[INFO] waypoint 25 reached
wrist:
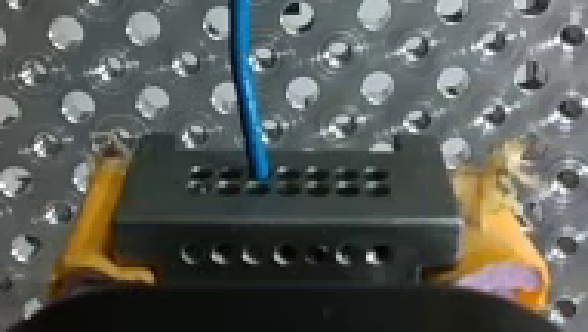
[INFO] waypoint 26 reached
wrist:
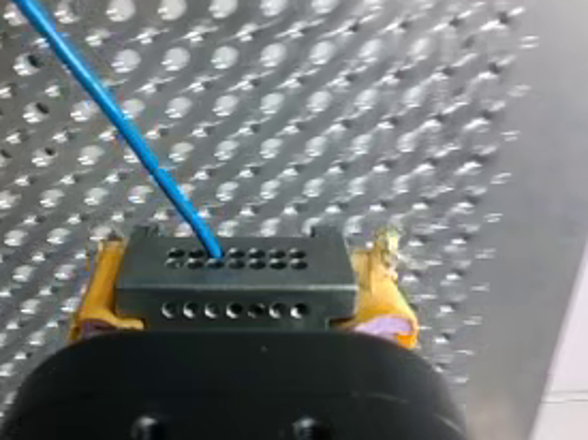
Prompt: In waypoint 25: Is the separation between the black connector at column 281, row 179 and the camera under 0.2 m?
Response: Yes.

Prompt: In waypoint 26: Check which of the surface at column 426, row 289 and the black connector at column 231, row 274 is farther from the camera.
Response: The surface at column 426, row 289.

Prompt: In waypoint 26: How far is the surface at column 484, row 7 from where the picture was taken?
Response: 0.270 m.

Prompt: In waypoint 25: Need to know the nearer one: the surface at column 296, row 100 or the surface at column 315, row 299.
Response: The surface at column 315, row 299.

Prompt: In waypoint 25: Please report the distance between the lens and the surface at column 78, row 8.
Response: 0.239 m.

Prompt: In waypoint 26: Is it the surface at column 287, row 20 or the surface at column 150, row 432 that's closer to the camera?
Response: The surface at column 150, row 432.

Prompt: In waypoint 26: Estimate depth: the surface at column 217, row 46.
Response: 0.267 m.

